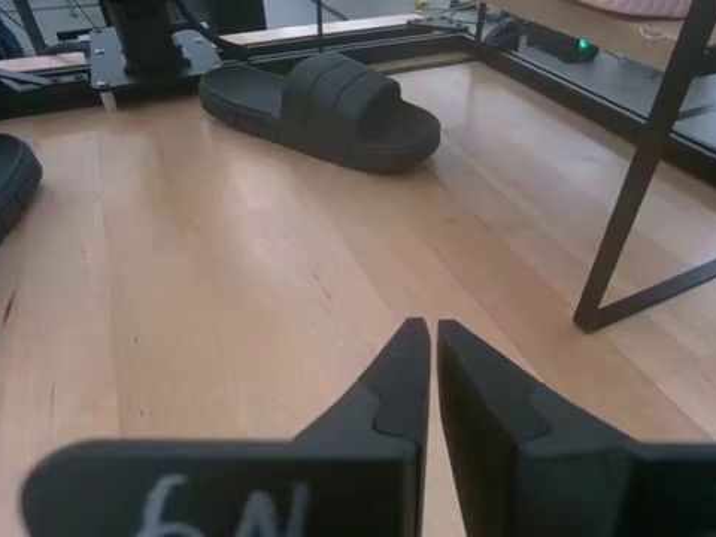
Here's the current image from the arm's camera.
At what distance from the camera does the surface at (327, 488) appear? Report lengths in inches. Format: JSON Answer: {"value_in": 1.4}
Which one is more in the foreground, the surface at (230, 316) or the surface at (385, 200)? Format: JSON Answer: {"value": "surface at (230, 316)"}
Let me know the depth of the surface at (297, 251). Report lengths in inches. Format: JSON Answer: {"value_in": 12.4}
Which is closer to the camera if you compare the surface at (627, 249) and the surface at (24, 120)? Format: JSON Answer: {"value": "surface at (627, 249)"}
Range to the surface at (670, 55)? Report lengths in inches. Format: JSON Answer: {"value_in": 6.3}
